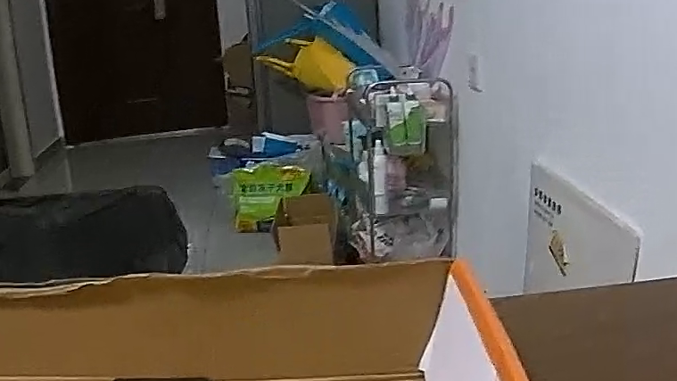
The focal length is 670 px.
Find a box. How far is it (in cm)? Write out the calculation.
Pixel: (307, 218)
Edges: (274, 229), (335, 229)
Size in the image = 335 - 274 = 61 px
Actual size ~ 18.4 cm
Distance from the camera = focal length * actual size / size in the image = 670 * 18.4 / 61 = 202.1 cm
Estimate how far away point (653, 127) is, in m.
0.84
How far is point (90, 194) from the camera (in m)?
1.12
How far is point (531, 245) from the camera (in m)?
1.32
